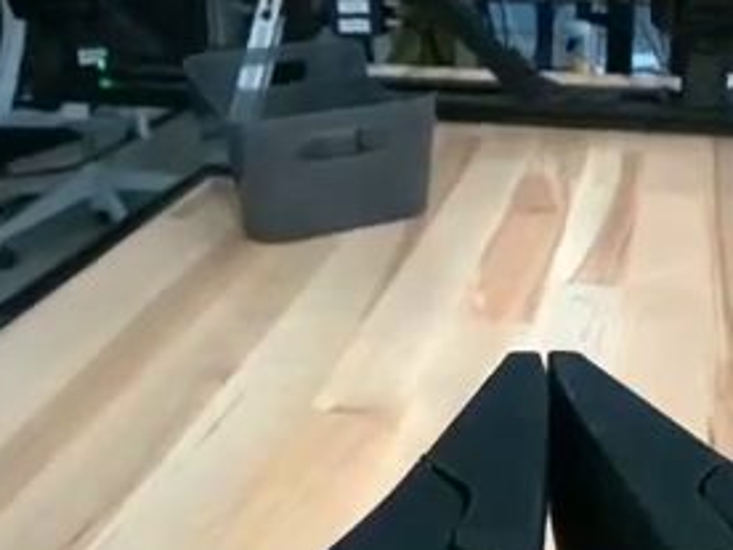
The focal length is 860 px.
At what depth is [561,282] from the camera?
1.586ft

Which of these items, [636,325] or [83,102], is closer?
[636,325]

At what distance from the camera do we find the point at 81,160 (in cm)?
311.3

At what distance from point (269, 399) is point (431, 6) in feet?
1.447

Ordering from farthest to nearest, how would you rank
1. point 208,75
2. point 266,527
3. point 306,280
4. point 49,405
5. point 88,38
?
1. point 88,38
2. point 208,75
3. point 306,280
4. point 49,405
5. point 266,527

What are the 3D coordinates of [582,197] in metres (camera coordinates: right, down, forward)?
(0.153, -0.054, 0.594)

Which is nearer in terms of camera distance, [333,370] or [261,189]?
[333,370]

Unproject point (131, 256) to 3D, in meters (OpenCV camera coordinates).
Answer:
(-0.143, -0.012, 0.556)

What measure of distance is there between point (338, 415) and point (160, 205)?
0.294 metres

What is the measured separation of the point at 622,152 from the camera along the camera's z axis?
2.193 ft

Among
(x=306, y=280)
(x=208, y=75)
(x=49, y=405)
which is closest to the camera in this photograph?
(x=49, y=405)

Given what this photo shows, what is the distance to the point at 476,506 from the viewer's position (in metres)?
0.067

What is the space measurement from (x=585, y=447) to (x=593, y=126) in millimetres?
683

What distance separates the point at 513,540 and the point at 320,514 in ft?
0.931

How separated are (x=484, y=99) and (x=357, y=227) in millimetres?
253

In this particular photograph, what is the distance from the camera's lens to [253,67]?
0.689 m

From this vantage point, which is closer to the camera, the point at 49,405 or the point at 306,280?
the point at 49,405

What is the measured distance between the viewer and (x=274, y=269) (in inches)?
20.61

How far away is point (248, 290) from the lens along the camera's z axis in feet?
1.645

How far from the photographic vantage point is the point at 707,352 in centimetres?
41.0

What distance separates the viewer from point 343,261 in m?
0.528

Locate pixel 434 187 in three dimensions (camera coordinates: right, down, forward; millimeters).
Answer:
(51, -64, 627)

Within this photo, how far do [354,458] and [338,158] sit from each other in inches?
9.13
